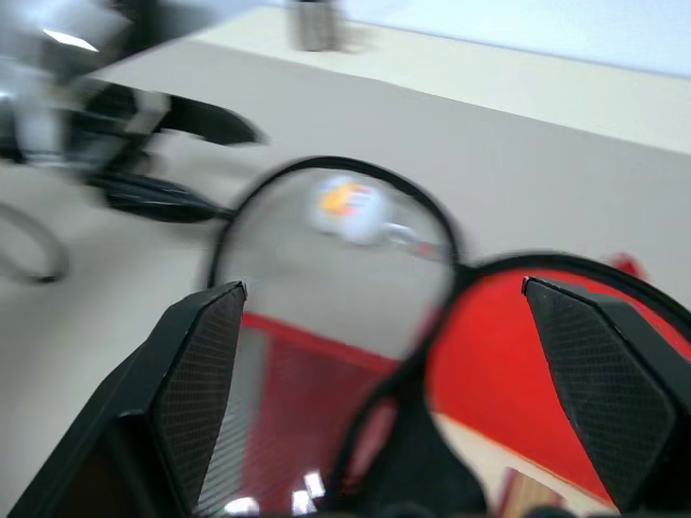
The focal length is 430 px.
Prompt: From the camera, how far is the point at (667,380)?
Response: approx. 6.2 centimeters

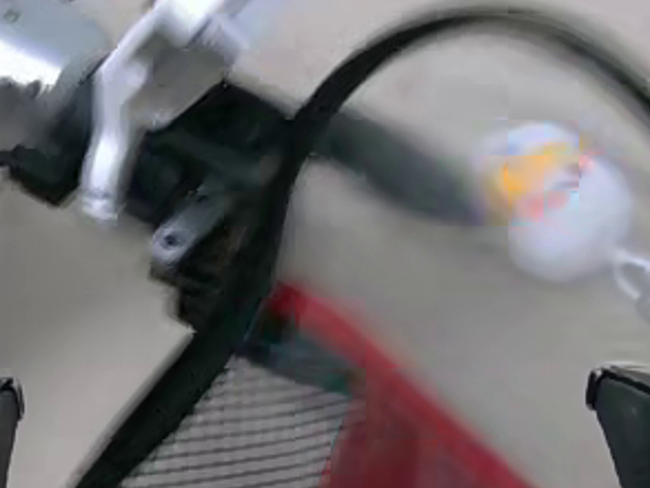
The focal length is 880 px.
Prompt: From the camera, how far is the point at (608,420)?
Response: approx. 10.7 centimeters

